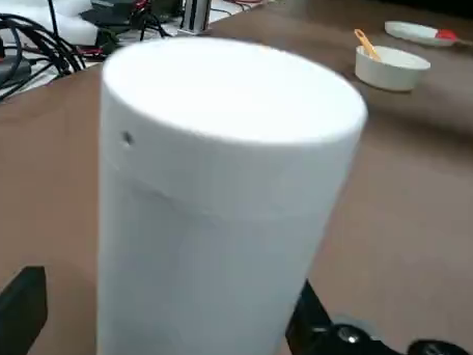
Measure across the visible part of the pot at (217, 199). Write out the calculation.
Real size ≈ 5.3 cm
Opposite edges: (99, 211), (330, 213)
Apparent size = sqrt((330 - 99)^2 + (213 - 211)^2) = 231 px
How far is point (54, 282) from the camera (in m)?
0.249
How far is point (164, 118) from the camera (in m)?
0.070
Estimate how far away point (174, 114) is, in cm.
7.1
